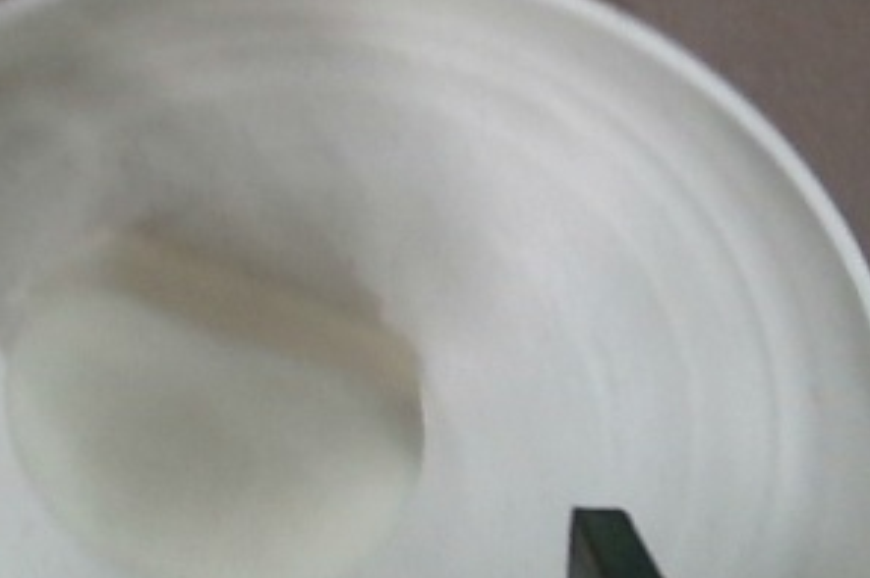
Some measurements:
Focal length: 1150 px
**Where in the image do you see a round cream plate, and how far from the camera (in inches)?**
(744, 311), 7 inches

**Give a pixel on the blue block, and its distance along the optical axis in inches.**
not in frame

